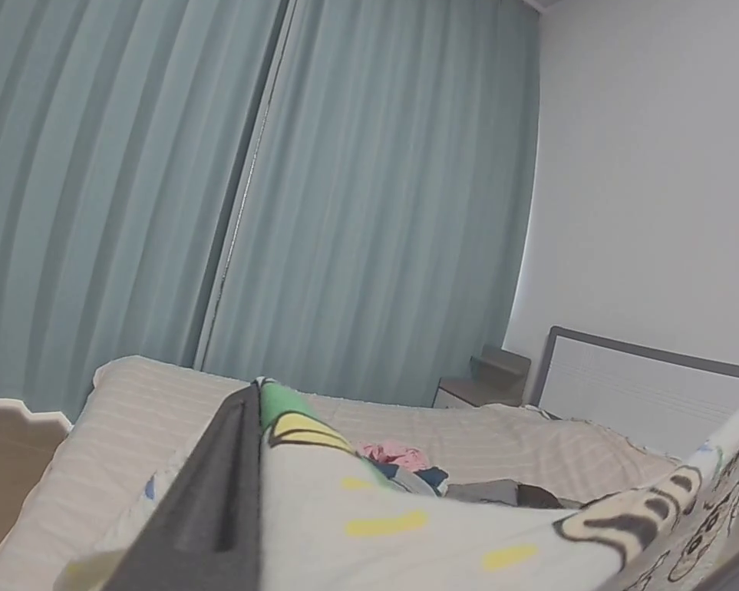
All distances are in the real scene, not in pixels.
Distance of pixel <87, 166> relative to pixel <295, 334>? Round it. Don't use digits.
One hundred fourteen centimetres

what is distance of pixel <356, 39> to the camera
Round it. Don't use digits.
One hundred sixty-seven centimetres

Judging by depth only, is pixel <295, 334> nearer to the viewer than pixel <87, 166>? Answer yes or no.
No

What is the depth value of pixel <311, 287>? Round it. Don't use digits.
One hundred seventy-eight centimetres

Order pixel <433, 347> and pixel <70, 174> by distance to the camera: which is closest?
Pixel <70, 174>

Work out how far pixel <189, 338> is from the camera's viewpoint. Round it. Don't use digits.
One hundred fifty-four centimetres

